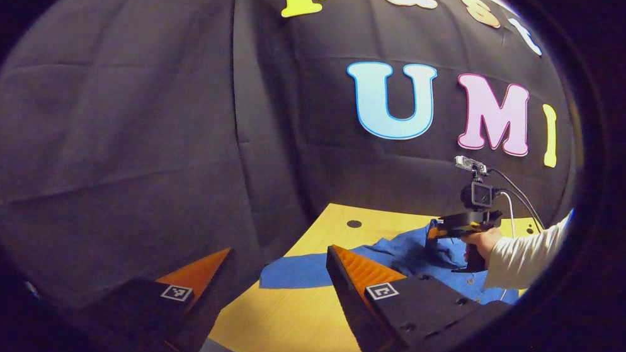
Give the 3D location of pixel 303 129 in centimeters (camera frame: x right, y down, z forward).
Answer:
(-3.4, -21.8, 81.0)

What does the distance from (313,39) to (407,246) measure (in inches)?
36.17

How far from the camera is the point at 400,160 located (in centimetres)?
71.5

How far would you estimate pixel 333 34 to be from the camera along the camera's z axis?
608mm

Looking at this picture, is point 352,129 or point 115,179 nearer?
point 115,179

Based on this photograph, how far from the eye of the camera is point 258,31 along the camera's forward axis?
672 mm

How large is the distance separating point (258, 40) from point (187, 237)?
984 mm

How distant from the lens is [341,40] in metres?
0.612

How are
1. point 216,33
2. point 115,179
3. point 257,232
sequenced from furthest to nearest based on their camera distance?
point 257,232, point 216,33, point 115,179

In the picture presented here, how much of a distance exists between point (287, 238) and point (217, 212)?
1.409 ft

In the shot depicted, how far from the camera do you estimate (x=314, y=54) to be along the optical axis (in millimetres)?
670

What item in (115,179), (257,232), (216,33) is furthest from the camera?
(257,232)

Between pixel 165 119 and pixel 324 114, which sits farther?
pixel 324 114

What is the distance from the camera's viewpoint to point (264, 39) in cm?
69.7

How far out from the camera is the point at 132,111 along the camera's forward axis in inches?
15.69

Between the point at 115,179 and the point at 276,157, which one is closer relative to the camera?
the point at 115,179

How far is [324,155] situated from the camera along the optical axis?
2.696ft

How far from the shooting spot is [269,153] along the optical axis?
0.844 metres

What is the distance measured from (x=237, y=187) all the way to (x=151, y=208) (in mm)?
359

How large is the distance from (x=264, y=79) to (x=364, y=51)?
1.457ft

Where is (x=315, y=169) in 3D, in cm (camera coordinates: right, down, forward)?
(1.3, -3.3, 85.9)

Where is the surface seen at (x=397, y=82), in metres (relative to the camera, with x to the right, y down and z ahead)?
(0.322, -0.371, 0.610)

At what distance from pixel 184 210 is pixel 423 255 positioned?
794mm
